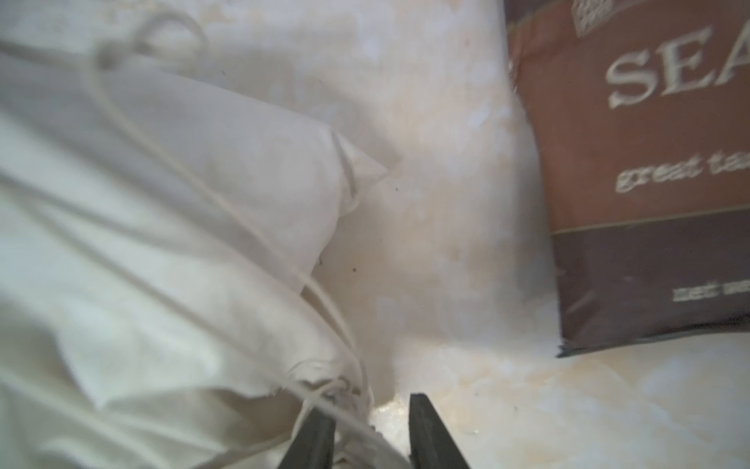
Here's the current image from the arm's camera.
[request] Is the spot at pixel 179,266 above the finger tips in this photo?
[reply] Yes.
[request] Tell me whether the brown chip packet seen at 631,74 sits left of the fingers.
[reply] no
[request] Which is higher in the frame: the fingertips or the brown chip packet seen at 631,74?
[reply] In the frame, the brown chip packet seen at 631,74 appears higher than the fingertips.
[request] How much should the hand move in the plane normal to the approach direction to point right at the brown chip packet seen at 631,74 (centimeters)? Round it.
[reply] Move the gripper 10 cm right and 10 cm up.
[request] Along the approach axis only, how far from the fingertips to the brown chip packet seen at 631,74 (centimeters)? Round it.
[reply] I'd say 5 cm.
